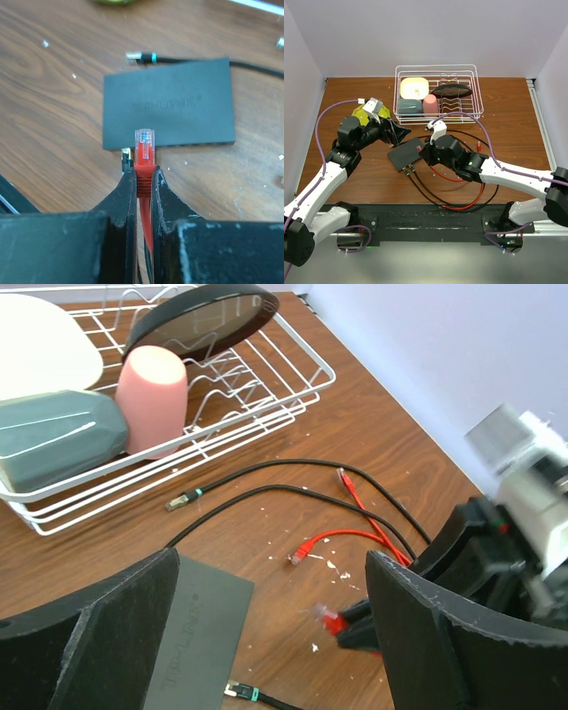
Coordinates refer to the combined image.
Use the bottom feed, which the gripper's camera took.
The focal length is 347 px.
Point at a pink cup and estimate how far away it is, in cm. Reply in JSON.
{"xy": [153, 395], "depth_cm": 32.7}
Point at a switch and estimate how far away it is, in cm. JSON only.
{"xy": [191, 630], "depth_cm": 32.0}
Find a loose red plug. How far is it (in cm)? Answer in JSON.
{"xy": [302, 553], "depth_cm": 42.0}
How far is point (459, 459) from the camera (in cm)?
76.3
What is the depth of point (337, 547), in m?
0.474
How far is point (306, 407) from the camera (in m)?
0.601
